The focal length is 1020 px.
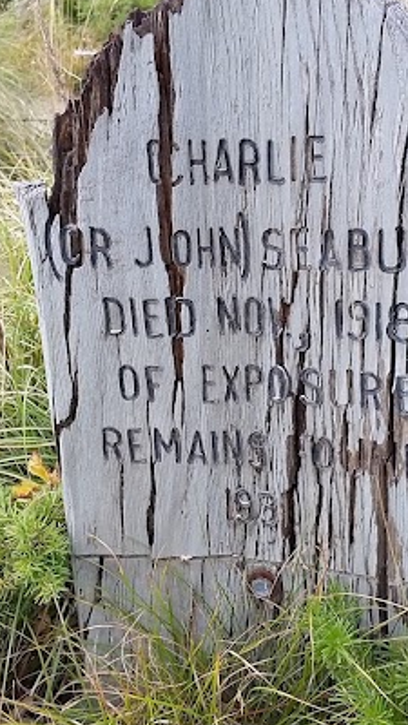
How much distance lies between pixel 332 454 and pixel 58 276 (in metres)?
0.53

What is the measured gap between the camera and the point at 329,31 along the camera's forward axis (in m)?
1.41

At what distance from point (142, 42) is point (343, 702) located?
1.02 meters

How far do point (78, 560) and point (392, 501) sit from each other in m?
0.57

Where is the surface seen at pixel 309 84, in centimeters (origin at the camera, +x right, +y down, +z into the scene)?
(15, -40, 145)

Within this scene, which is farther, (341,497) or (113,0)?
(113,0)

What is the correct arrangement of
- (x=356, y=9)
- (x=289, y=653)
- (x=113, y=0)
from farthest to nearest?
(x=113, y=0) → (x=289, y=653) → (x=356, y=9)

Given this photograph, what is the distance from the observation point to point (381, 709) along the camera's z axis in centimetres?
146

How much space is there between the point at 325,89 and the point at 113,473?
728 mm

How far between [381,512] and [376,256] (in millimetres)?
436

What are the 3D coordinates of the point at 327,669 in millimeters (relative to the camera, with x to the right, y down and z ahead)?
(203, 506, 1665)

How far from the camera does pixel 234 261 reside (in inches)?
62.4

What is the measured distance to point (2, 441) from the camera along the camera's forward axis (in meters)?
2.11

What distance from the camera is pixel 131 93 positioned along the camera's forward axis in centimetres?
150

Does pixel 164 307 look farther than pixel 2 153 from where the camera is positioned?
No

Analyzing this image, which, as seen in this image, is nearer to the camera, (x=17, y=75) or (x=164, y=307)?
(x=164, y=307)

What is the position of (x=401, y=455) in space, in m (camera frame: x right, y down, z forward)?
(0.32, 0.15, 1.63)

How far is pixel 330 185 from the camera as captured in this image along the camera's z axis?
1.50 metres

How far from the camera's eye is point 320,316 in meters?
1.58

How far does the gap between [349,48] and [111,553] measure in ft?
3.04

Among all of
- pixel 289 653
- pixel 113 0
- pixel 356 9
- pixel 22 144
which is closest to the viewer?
pixel 356 9

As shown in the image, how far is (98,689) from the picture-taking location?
5.25ft

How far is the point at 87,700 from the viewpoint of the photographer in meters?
1.77
